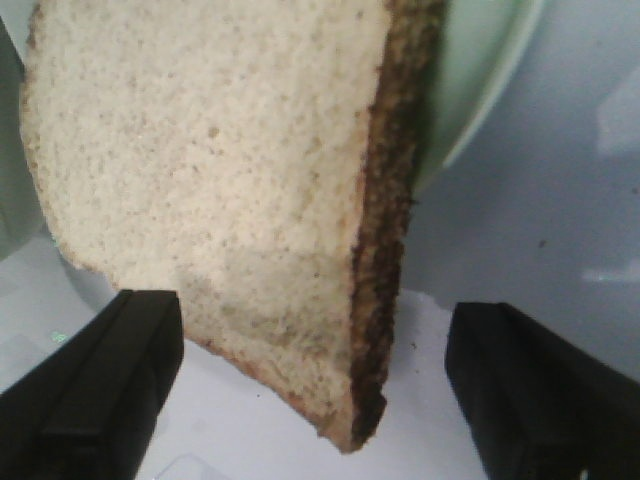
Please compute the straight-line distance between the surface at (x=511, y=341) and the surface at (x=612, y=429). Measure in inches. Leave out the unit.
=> 1.0
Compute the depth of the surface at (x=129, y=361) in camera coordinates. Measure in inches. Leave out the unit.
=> 3.2
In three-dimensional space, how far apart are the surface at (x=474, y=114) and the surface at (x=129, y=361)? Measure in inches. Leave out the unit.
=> 3.2
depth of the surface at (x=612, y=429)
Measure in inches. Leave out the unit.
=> 2.7
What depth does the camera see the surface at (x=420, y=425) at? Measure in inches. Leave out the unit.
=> 6.4
